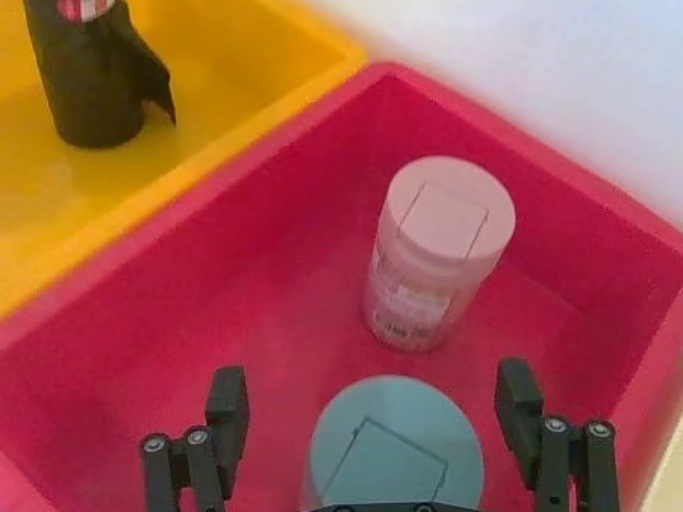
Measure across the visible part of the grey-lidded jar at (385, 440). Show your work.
True size: about 4.8 cm
Opposite edges: (313, 439), (478, 443)
Size in the image = sqrt((478 - 313)^2 + (443 - 439)^2) = 165 px
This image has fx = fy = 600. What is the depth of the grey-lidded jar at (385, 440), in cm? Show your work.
Distance from the camera = focal length * true size / size in the image = 600 * 4.8 / 165 = 17.5 cm
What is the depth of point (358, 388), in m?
0.177
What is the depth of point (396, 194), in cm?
22.5
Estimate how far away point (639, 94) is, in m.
0.259
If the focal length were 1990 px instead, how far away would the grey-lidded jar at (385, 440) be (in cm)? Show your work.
Distance from the camera = focal length * true size / size in the image = 1990 * 4.8 / 165 = 57.9 cm
